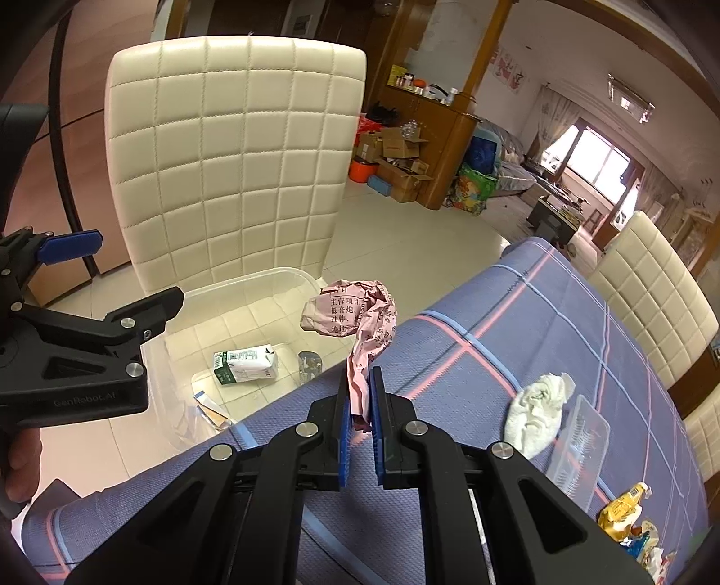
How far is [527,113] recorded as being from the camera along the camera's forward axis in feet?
11.759

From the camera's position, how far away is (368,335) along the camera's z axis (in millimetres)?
128

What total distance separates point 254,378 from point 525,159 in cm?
599.7

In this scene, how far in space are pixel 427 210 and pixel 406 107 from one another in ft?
3.025

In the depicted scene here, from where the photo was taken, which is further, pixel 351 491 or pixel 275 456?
pixel 351 491

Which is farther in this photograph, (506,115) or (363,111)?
(506,115)

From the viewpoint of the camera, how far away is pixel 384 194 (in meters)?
2.114

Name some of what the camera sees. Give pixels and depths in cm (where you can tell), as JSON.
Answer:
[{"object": "crumpled white tissue", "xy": [538, 416], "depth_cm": 15.0}, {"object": "crumpled pink printed paper", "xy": [360, 315], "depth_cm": 13.9}, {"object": "clear plastic tray", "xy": [578, 443]}, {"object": "blue plaid cloth", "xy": [518, 324], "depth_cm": 24.1}, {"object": "clear plastic bin", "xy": [288, 277]}]

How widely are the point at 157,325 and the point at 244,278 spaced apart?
0.292m

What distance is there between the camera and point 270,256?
500 mm

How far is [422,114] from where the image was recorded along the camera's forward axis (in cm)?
178.3

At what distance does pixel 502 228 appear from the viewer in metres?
2.422

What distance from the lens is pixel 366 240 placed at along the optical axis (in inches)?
63.89

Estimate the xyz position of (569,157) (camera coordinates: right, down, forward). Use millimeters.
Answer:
(4138, -2935, 3690)

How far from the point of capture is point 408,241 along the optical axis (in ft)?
5.708

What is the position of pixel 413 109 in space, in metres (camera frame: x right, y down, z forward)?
(0.437, -1.595, 1.809)

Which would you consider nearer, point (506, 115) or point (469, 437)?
point (469, 437)

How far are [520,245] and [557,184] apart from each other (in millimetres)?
5780
